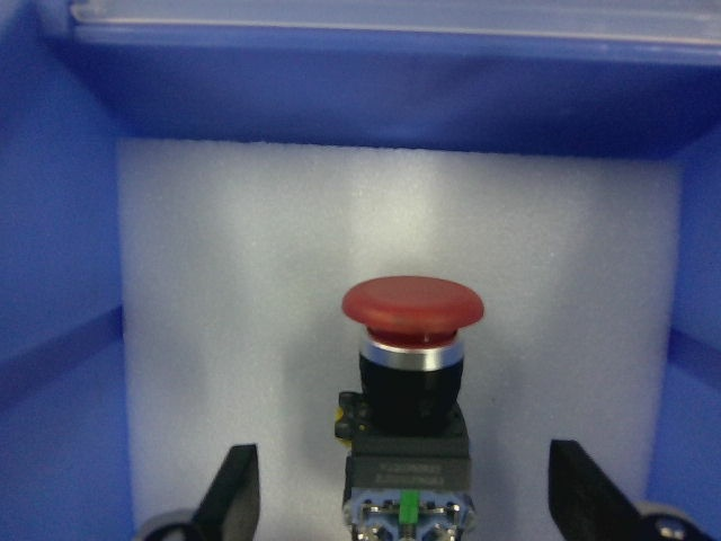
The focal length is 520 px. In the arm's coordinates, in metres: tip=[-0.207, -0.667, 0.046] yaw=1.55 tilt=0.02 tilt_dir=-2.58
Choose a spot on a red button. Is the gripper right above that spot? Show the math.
Red button: pixel (407, 310)
Where the gripper would land: (401, 459)
Error right in the picture ≈ 0.001 m
Error up in the picture ≈ 0.049 m
Picture right, in the arm's axes = (cos(yaw), sin(yaw)) = (cos(1.55), sin(1.55)) = (0.021, 1.000)
Picture up, in the arm's axes = (-sin(yaw), cos(yaw)) = (-1.000, 0.021)
Move = error right × picture right + error up × picture up = 0.001 × (0.021, 1.000) + 0.049 × (-1.000, 0.021) = (-0.049, 0.002) m
Target = tip + move = (-0.207, -0.667) + (-0.049, 0.002) = (-0.256, -0.665) m
Distance to move = √((-0.049)² + 0.002²) = 0.049 m
Lined up (within 0.02 m)? 0.049 ≥ 0.02, so no
